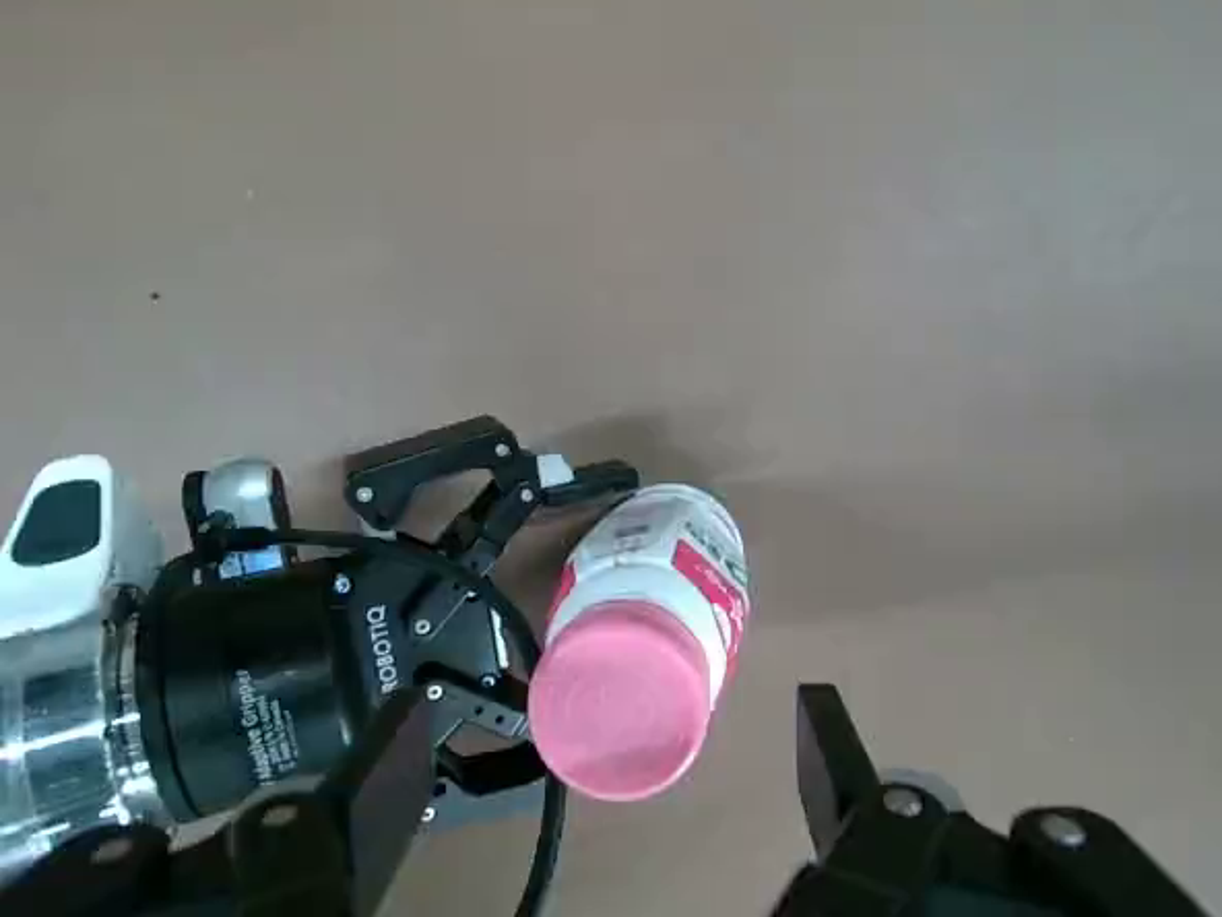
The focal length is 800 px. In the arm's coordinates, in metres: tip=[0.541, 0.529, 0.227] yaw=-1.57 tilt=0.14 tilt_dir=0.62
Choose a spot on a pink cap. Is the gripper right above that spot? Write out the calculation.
Pink cap: at (622, 688)
Going straight down, the gripper lands at: (628, 684)
Offset right in the image ≈ -0.001 m
Offset up in the image ≈ -0.001 m
Image right, in the arm's axes = (cos(yaw), sin(yaw)) = (cos(-1.57), sin(-1.57)) = (0.001, -1.000)
Image up, in the arm's axes = (-sin(yaw), cos(yaw)) = (1.000, 0.001)
Move = offset right × image right + offset up × image up = -0.001 × (0.001, -1.000) + (-0.001) × (1.000, 0.001) = (-0.001, 0.001) m
New position = tip + move = (0.541, 0.529) + (-0.001, 0.001) = (0.540, 0.530) m
Length of the move = √((-0.001)² + 0.001²) = 0.001 m
Lined up (within 0.02 m)? 0.001 < 0.02, so yes
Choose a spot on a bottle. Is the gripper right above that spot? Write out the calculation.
Bottle: at (649, 612)
Going straight down, the gripper lands at: (628, 684)
Offset right in the image ≈ 0.004 m
Offset up in the image ≈ 0.012 m
Image right, in the arm's axes = (cos(yaw), sin(yaw)) = (cos(-1.57), sin(-1.57)) = (0.001, -1.000)
Image up, in the arm's axes = (-sin(yaw), cos(yaw)) = (1.000, 0.001)
Move = offset right × image right + offset up × image up = 0.004 × (0.001, -1.000) + 0.012 × (1.000, 0.001) = (0.012, -0.004) m
New position = tip + move = (0.541, 0.529) + (0.012, -0.004) = (0.553, 0.525) m
Length of the move = √(0.012² + (-0.004)²) = 0.013 m
Lined up (within 0.02 m)? 0.013 < 0.02, so yes
